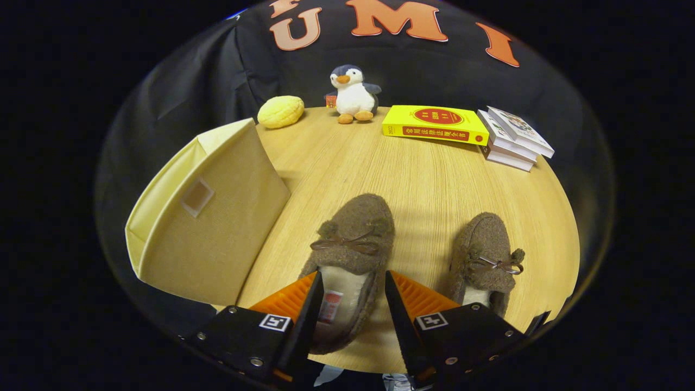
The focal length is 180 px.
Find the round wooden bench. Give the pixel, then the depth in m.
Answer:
[423, 184], 0.301 m

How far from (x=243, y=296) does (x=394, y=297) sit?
231 millimetres

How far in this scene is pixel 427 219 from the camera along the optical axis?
25.3 centimetres

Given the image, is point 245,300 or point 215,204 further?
point 245,300

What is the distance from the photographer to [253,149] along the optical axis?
0.675 feet

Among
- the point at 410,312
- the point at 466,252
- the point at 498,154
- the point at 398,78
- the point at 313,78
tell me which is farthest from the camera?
the point at 313,78

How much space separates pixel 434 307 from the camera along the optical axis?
0.078m

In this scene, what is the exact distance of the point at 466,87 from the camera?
1.392ft

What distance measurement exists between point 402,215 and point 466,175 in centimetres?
18.1

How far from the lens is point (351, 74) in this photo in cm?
37.8

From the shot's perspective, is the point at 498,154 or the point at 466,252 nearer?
the point at 466,252

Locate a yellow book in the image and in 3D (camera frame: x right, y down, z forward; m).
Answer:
(434, 125), at (0.191, -0.208, 0.348)

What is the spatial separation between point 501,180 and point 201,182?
51.1 centimetres

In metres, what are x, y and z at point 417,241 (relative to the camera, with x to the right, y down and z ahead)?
(0.089, 0.061, 0.231)

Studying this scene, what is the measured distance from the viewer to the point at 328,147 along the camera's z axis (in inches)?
16.41

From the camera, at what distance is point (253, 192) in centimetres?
22.4

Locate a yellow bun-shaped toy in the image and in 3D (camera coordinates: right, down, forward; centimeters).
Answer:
[280,111], at (-23.4, -34.1, 47.6)

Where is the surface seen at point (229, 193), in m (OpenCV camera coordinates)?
(-0.151, -0.013, 0.182)

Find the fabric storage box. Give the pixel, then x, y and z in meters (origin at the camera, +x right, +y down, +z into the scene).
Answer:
(217, 217), at (-0.160, 0.020, 0.166)

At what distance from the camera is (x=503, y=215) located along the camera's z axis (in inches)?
9.24

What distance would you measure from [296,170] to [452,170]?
33.1cm

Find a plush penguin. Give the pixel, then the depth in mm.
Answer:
[353, 95], 430 mm
